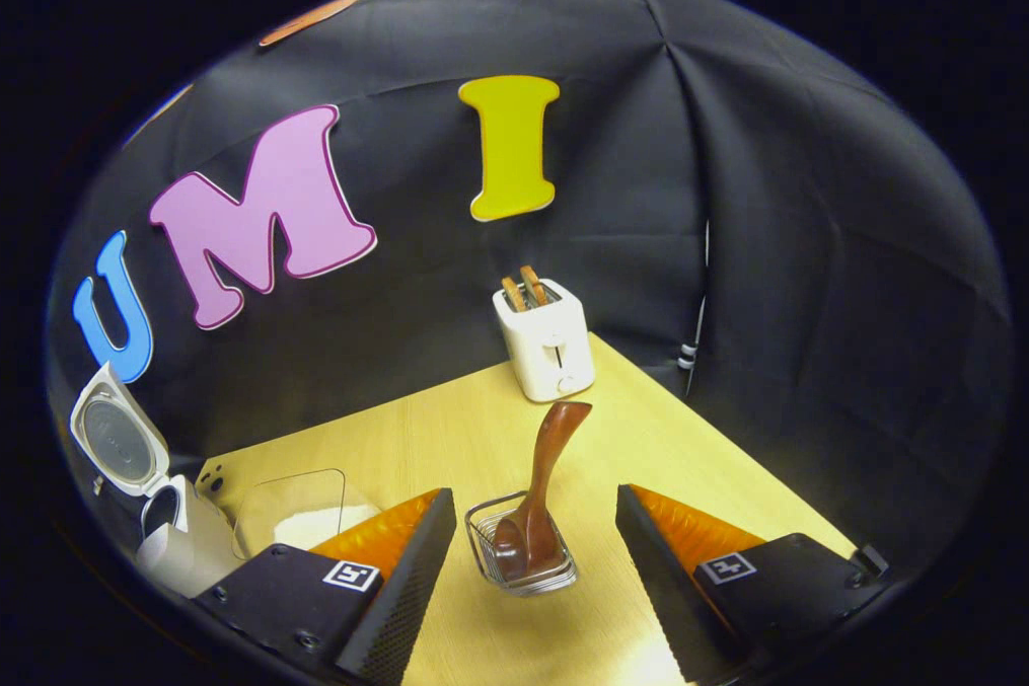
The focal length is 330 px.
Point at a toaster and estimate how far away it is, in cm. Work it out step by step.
Pixel: (545, 341)
Opposite edges: (508, 350), (585, 327)
Size in pixels = sqrt((585 - 508)^2 + (350 - 327)^2) = 80 px
Actual size ≈ 12.0 cm
Depth = focal length * actual size / size in pixels = 330 * 12.0 / 80 = 49.5 cm
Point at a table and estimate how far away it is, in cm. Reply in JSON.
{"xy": [682, 448], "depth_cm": 37.3}
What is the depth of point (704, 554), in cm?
7.3
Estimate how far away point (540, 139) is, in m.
0.416
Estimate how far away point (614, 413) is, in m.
0.465
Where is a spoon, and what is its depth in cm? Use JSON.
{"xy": [540, 499], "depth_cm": 23.9}
